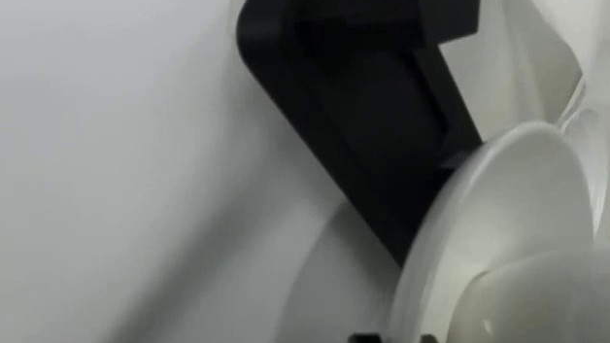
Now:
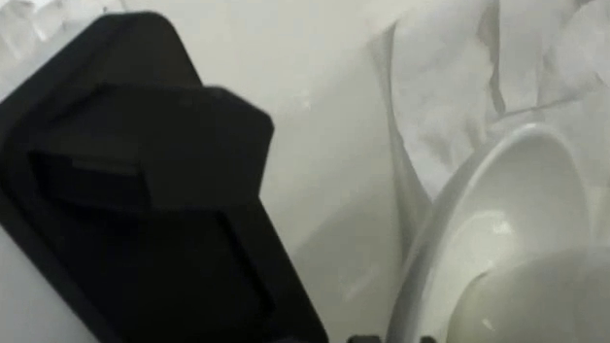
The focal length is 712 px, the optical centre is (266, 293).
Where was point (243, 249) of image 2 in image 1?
[425, 80]
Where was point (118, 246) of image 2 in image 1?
[351, 93]
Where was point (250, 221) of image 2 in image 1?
[430, 59]
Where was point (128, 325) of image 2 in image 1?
[361, 160]
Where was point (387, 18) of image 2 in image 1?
out of view
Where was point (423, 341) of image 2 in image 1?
on the gripper
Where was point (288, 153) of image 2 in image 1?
out of view
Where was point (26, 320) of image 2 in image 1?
[289, 170]
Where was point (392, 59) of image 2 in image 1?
out of view
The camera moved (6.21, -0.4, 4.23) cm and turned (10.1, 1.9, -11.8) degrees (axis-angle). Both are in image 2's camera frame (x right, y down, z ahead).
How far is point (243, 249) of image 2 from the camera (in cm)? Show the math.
Same point in image 1: (425, 80)
Lens distortion: small
Corrected for the turn = (425, 80) rotated by (-10.1, -1.9, 11.8) degrees = (422, 244)
Parallax in x = 422 - 243 = 179 px
Pixels from centre = 422 - 266 = 156 px
Depth = (focal length * move right - pixels from centre * move ahead) / parallax = (712 * 6.21 - 156 * 4.23) / 179 = (4421.52 - 659.88) / 179 = 3761.64 / 179 = 21.0 cm
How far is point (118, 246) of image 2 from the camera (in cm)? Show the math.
Same point in image 1: (351, 93)
Lens distortion: small
Corrected for the turn = (351, 93) rotated by (-10.1, -1.9, 11.8) degrees = (350, 241)
Parallax in x = 350 - 118 = 232 px
Pixels from centre = 350 - 266 = 84 px
Depth = (focal length * move right - pixels from centre * move ahead) / parallax = (712 * 6.21 - 84 * 4.23) / 232 = (4421.52 - 355.32) / 232 = 4066.2 / 232 = 17.5 cm
